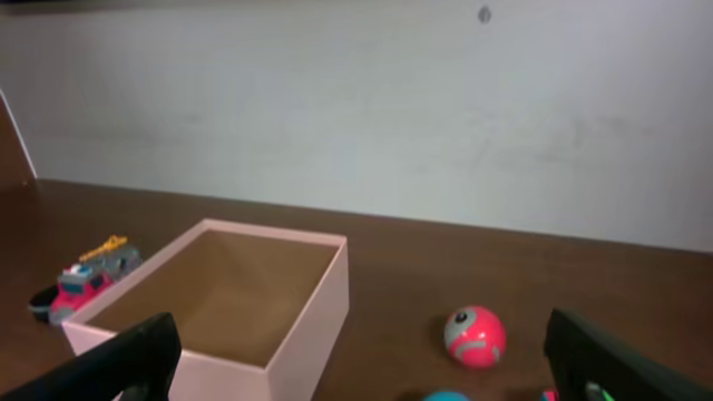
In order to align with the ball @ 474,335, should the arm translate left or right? right
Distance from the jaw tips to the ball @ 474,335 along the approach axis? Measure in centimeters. 18.6
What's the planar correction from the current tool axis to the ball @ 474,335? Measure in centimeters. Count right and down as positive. 11.3, 18.9
